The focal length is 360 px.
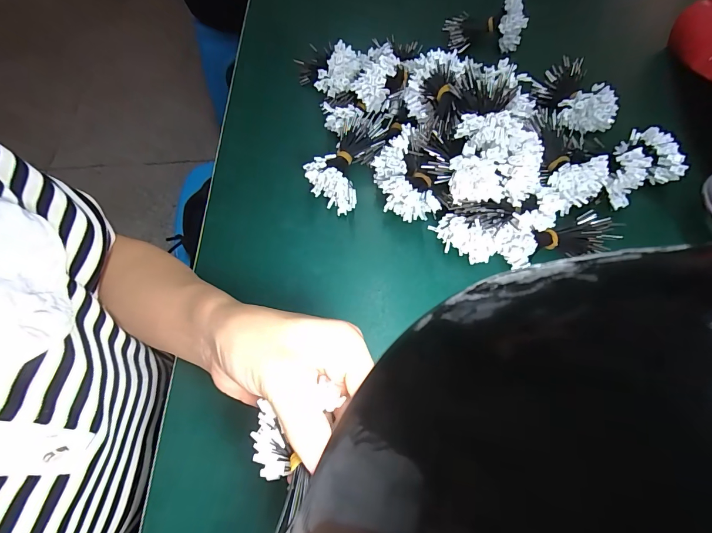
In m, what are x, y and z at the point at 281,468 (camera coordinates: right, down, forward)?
(-0.037, 0.101, 0.179)

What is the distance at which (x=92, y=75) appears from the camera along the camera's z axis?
1.791m

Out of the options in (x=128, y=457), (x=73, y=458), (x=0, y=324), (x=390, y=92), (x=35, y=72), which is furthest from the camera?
(x=35, y=72)

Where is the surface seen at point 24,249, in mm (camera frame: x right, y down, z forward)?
(-193, -10, 209)

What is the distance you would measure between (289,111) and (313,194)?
140 millimetres

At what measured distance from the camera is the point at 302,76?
0.437m

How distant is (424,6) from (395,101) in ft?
1.918

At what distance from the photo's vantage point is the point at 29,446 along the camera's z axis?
19.2 centimetres

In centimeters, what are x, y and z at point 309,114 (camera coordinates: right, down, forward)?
(-5.4, -17.7, 41.5)

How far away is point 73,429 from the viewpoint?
21.0cm

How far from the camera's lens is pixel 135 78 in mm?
1786

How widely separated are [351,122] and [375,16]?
673 mm

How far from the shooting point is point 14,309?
0.192m

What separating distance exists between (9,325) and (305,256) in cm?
20.1

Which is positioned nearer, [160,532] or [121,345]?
[160,532]

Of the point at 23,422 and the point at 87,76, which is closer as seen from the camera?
the point at 23,422

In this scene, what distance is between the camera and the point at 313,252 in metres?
0.332

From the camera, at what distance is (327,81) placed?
1.279 ft

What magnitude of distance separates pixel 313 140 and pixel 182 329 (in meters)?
0.256

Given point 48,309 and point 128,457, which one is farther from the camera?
point 128,457

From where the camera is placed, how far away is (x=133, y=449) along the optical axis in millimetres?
270

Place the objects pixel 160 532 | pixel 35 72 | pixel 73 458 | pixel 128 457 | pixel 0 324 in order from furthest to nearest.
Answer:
pixel 35 72 → pixel 128 457 → pixel 160 532 → pixel 73 458 → pixel 0 324

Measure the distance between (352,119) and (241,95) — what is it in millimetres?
170
